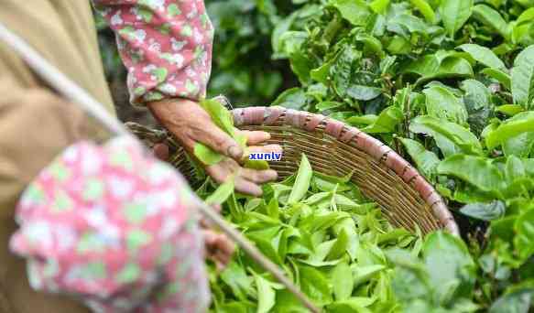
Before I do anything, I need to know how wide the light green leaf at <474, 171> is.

Approximately 0.1 feet

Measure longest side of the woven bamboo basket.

Approximately 1.5 feet

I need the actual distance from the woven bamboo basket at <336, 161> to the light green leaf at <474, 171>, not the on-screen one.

Approximately 0.9 feet

